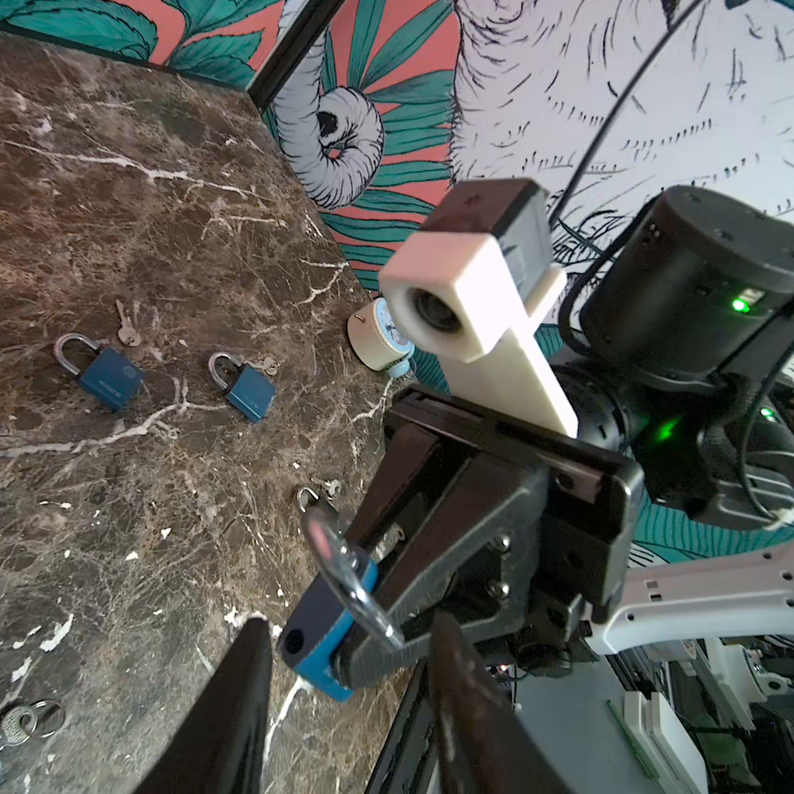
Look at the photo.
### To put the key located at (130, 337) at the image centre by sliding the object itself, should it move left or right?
right

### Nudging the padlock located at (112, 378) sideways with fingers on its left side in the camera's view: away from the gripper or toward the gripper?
toward the gripper

